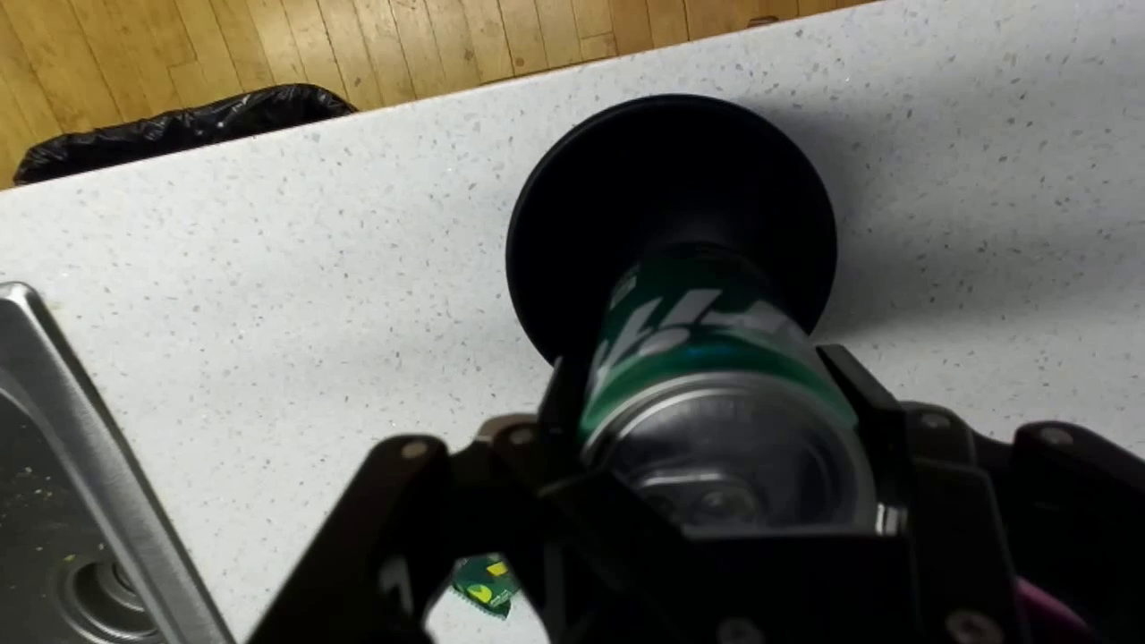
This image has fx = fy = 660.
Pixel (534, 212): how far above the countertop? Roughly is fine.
Its height is 0.05 metres.
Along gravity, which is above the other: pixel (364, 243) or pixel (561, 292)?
It's pixel (561, 292).
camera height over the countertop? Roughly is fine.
It's 0.30 metres up.
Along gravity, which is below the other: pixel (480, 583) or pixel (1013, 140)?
Pixel (1013, 140) is lower.
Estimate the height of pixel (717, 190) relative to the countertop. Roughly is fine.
It's 0.03 metres up.
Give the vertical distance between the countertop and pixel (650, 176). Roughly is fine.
It's 0.03 metres up.
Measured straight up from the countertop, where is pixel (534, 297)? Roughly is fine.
Its height is 0.05 metres.
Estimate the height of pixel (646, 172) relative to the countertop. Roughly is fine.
Its height is 0.03 metres.
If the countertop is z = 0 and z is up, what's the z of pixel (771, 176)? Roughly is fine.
It's 0.04 metres up.
